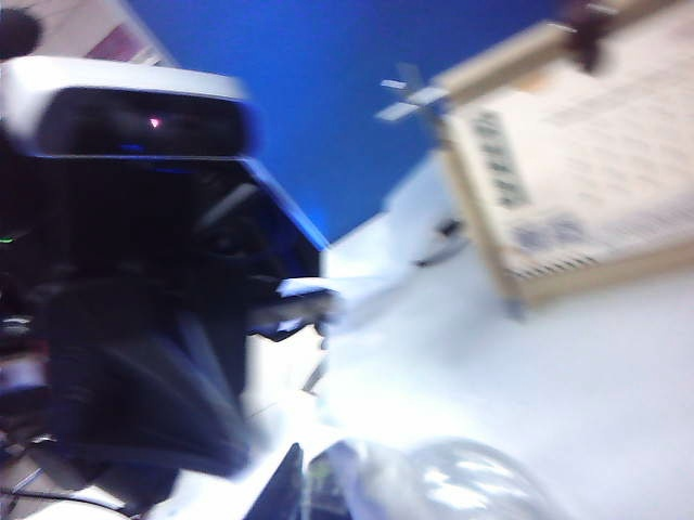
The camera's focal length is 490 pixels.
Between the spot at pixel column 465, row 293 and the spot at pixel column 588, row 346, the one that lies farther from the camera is the spot at pixel column 465, row 293.
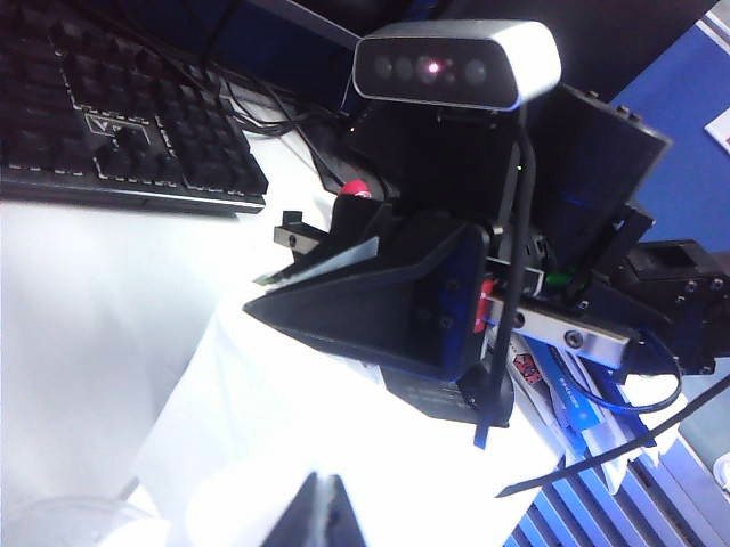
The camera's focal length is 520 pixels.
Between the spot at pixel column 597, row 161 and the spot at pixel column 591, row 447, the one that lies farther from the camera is the spot at pixel column 591, row 447.
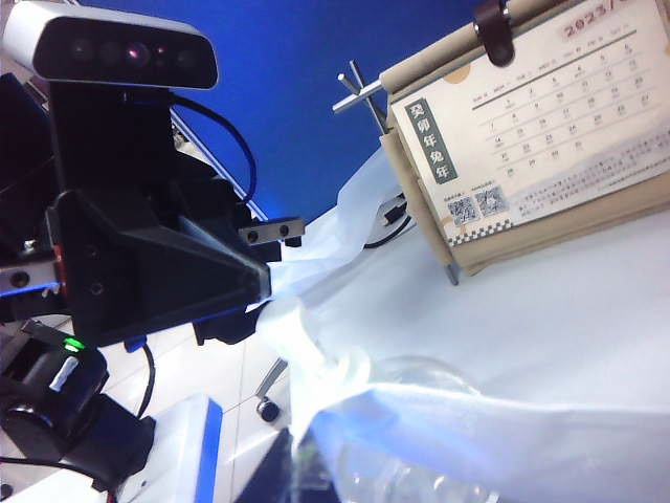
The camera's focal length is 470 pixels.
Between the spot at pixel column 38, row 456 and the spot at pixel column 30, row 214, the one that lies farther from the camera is the spot at pixel column 38, row 456.
